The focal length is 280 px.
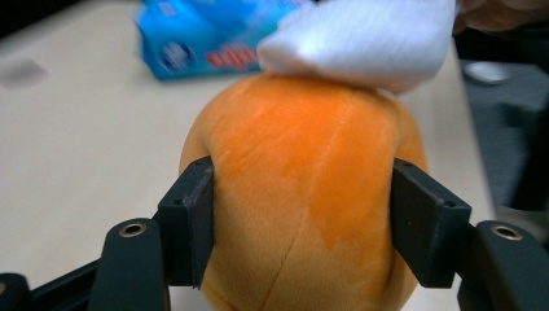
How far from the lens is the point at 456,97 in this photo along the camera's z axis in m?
0.283

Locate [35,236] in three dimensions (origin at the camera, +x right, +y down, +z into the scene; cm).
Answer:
(-16.8, 5.8, 19.7)

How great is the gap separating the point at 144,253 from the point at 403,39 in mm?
98

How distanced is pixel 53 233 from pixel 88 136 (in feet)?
0.332

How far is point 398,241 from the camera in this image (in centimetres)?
8.1

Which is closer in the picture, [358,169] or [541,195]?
[358,169]

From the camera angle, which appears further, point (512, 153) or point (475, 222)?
point (512, 153)

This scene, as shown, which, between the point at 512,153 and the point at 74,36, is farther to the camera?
the point at 512,153

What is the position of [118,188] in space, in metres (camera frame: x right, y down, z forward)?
(-0.123, 0.027, 0.221)

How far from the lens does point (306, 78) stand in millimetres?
98

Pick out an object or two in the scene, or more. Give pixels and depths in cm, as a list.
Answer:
- orange plush (304, 195): 7.3 cm

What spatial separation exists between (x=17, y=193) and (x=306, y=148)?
26.1 cm

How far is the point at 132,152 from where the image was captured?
0.248 m

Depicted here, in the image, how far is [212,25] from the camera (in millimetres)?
282

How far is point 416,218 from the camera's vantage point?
0.242 ft

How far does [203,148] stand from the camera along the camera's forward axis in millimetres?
94

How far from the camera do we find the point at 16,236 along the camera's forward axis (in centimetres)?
19.8

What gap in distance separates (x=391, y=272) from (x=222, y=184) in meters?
0.056
